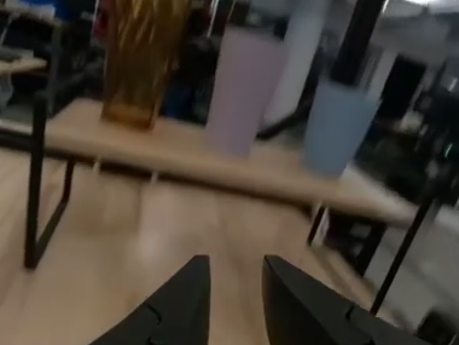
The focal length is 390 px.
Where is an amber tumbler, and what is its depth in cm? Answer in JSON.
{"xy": [147, 10], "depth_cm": 42.9}
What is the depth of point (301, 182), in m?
0.44
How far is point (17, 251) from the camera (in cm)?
43.2
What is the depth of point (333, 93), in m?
0.47
